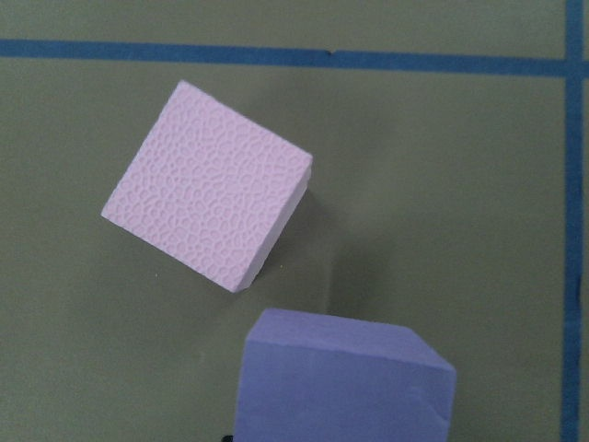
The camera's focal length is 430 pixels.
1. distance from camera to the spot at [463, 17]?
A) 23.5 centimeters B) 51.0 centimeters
A) 23.5 centimeters
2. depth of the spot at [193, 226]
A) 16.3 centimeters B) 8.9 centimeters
A) 16.3 centimeters
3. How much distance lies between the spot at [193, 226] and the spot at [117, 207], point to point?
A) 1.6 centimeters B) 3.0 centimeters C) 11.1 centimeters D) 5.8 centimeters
B) 3.0 centimeters
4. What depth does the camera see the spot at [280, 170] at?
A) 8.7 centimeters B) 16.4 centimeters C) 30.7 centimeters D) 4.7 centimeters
B) 16.4 centimeters
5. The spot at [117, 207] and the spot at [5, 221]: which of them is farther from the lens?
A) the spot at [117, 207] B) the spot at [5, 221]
B) the spot at [5, 221]
